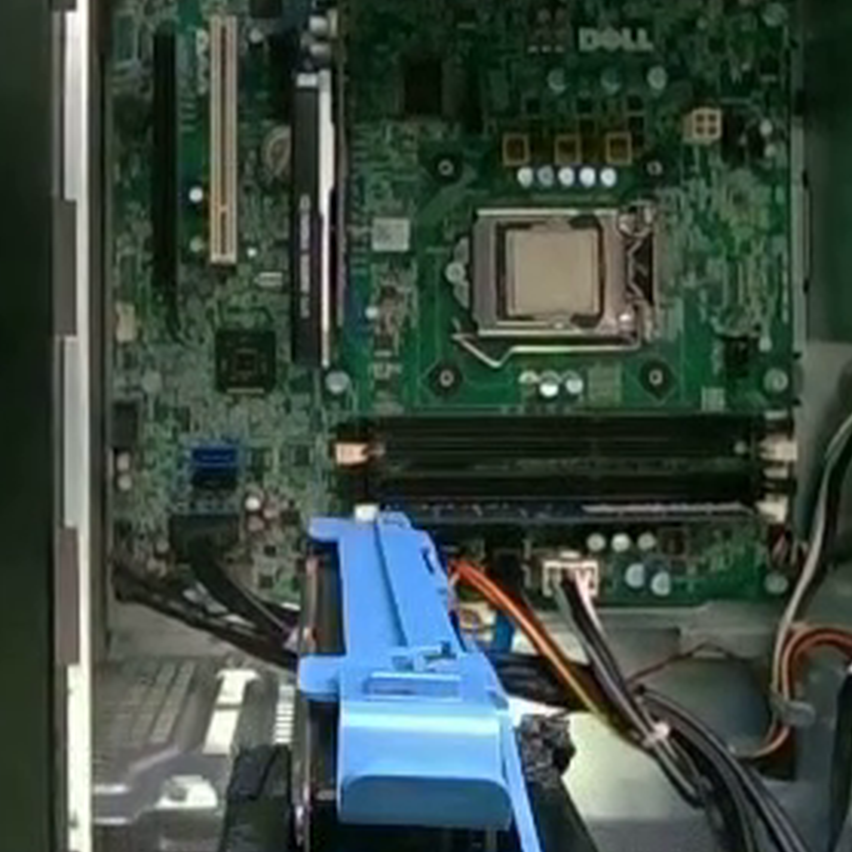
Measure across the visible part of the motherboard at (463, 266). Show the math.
True size: about 24.4 cm
Edge pixels: (108, 260), (791, 273)
Size in the image = sqrt((791 - 108)^2 + (273 - 260)^2) = 683 px
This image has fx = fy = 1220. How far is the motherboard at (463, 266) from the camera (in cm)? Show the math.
Depth = focal length * true size / size in the image = 1220 * 24.4 / 683 = 43.6 cm
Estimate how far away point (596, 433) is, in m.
0.428
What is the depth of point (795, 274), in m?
0.437
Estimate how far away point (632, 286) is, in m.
0.429
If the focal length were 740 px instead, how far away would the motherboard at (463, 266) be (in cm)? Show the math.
Depth = focal length * true size / size in the image = 740 * 24.4 / 683 = 26.4 cm
